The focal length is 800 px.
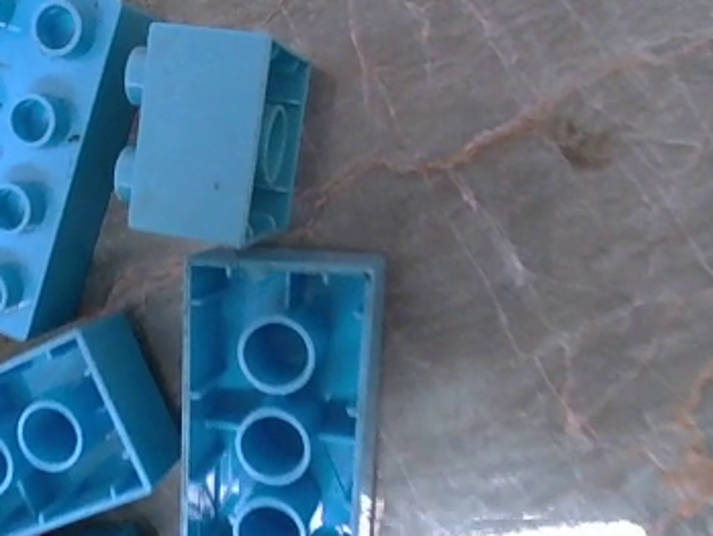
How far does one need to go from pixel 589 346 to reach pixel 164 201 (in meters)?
0.08

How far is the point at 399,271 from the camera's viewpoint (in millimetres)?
150

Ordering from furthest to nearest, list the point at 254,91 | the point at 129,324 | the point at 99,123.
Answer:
1. the point at 129,324
2. the point at 99,123
3. the point at 254,91

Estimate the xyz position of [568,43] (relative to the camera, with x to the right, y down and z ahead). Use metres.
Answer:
(0.036, -0.038, 0.141)

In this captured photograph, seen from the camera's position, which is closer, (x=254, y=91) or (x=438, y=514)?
(x=254, y=91)

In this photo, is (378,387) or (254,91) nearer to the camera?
(254,91)

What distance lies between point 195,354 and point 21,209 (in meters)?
0.04

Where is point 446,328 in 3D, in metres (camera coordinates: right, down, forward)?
(0.016, 0.011, 0.150)

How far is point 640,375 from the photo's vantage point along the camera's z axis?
0.15m

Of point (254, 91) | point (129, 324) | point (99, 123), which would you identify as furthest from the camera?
point (129, 324)

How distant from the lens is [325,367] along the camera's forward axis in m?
0.14

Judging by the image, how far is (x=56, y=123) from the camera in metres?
0.13

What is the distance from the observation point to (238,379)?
0.456ft

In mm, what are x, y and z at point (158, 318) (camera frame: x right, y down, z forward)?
(-40, 10, 157)

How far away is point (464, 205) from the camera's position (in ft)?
0.48

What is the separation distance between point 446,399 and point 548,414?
18mm

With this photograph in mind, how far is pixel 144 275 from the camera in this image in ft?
0.51

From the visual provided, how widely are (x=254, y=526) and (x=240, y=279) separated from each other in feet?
0.14

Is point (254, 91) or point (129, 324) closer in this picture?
point (254, 91)

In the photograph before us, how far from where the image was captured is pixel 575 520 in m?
0.15

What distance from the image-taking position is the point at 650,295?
145 mm

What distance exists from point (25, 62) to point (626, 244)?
109mm
